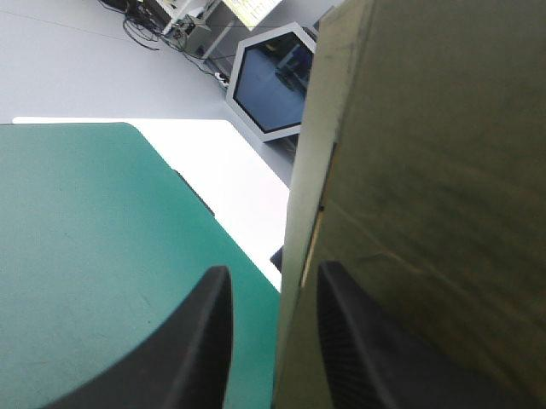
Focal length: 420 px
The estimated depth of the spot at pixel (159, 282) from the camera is 66.4 centimetres.
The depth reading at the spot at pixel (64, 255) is 57.3 centimetres.
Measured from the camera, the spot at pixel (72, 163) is 71.7 centimetres away.
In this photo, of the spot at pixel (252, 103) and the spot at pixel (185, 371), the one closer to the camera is the spot at pixel (185, 371).
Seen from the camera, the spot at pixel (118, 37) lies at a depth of 305.6 centimetres.
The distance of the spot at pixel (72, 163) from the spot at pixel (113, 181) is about 7.5 centimetres.
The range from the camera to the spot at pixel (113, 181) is 76.1 centimetres.
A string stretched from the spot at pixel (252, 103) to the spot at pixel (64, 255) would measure 328.9 centimetres.
